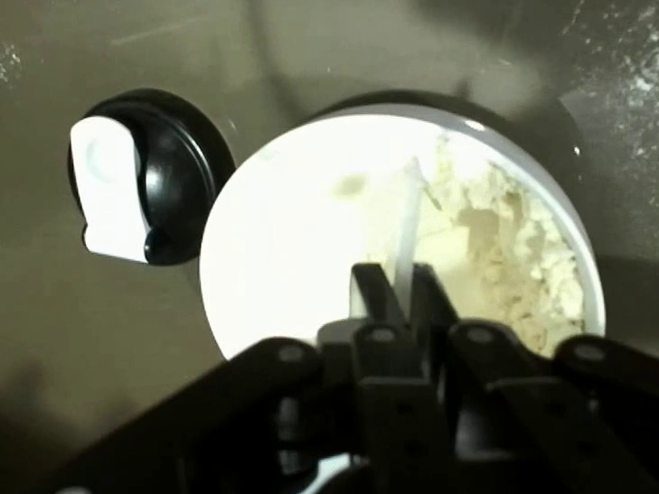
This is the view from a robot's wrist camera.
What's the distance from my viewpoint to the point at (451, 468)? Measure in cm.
8.6
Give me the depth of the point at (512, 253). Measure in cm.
26.4
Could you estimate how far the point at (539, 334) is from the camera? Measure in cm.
26.5
